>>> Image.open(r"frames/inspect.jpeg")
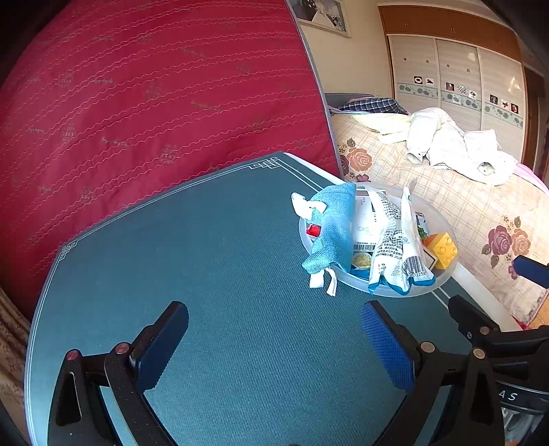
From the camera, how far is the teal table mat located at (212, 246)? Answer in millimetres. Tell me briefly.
Estimated at 317 millimeters.
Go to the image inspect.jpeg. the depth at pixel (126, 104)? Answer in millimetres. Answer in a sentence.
It's 427 millimeters away.
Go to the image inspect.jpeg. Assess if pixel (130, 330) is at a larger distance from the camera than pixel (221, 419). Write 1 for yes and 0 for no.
1
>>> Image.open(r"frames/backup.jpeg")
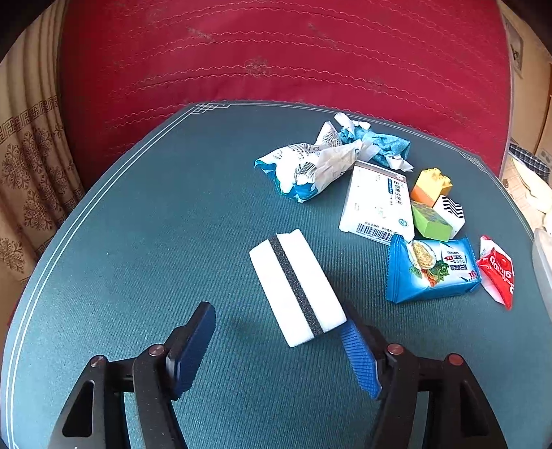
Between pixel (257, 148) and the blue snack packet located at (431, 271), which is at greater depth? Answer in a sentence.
My answer is pixel (257, 148).
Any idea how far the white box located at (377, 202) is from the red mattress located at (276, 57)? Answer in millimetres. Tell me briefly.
Straight line: 496 millimeters.
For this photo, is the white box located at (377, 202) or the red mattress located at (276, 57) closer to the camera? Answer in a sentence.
The white box is in front.
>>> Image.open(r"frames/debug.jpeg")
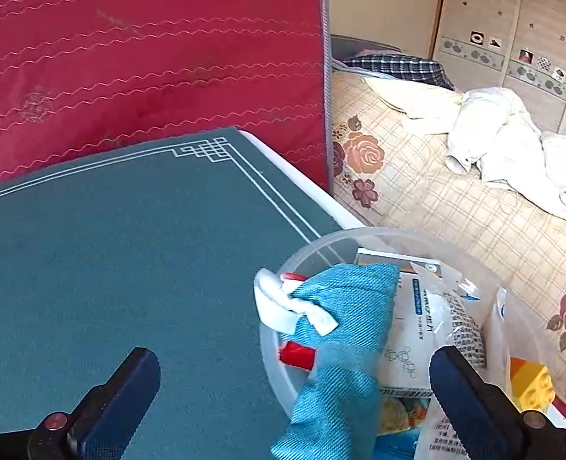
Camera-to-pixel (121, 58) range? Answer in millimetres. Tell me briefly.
Depth: 468 millimeters.
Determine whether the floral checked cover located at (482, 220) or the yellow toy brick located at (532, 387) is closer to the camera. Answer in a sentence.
It looks like the yellow toy brick is nearer.
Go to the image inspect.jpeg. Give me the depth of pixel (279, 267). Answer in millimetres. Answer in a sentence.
It's roughly 269 millimeters from the lens.
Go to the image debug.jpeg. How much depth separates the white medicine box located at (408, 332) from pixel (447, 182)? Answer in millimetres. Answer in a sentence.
Pixel (447, 182) is farther by 666 millimeters.
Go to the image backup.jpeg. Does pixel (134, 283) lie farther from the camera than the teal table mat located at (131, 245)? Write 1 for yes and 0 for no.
0
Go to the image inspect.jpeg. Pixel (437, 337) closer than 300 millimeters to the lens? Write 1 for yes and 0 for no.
1
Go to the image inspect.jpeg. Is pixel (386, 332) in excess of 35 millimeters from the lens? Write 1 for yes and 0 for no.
1
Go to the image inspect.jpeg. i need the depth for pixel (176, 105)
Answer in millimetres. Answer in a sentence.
The camera is 512 millimeters from pixel (176, 105).
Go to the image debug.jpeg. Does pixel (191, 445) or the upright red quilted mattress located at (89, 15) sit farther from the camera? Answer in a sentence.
The upright red quilted mattress located at (89, 15) is more distant.
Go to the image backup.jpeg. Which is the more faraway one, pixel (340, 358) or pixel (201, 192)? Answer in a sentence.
I think pixel (201, 192).
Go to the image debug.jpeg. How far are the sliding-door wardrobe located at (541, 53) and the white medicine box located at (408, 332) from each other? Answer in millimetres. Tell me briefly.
Estimated: 3518 millimeters.
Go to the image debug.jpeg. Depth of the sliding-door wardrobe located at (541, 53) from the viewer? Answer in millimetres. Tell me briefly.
Estimated at 2095 millimeters.
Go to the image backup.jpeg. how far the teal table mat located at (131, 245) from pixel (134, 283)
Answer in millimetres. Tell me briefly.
41 millimeters or so.
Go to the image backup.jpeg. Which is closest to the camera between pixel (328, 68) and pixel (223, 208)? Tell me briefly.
Pixel (223, 208).
